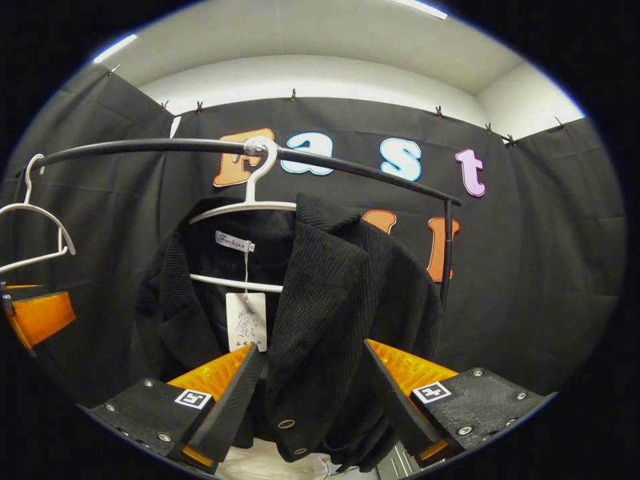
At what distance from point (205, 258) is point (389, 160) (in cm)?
91.8

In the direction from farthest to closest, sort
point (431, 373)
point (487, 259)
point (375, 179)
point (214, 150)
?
point (487, 259) > point (375, 179) > point (214, 150) > point (431, 373)

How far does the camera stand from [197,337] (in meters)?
0.22

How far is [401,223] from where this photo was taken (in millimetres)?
869

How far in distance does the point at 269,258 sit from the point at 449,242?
395 mm

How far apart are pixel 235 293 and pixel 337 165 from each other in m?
0.24

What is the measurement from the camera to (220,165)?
921mm

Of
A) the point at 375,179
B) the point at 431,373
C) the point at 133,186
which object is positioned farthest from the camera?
the point at 133,186

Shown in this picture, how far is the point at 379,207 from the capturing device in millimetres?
877

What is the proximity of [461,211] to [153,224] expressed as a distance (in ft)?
5.06

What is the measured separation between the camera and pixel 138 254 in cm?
74.1

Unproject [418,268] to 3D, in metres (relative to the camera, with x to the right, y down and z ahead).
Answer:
(0.092, 0.029, 0.183)

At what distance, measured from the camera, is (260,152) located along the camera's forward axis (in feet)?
0.78

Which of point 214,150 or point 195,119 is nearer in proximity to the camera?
point 214,150

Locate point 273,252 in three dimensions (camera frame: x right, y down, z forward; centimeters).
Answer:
(-5.7, 1.7, 25.6)

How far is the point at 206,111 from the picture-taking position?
0.95 metres

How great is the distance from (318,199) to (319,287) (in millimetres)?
101

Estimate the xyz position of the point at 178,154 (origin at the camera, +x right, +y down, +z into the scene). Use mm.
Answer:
(-794, -565, 924)

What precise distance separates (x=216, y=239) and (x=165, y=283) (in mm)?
96

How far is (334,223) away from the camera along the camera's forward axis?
7.50 inches

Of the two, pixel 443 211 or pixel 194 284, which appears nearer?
pixel 194 284

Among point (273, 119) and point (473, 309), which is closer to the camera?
point (473, 309)

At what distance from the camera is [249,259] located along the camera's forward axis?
0.26 meters
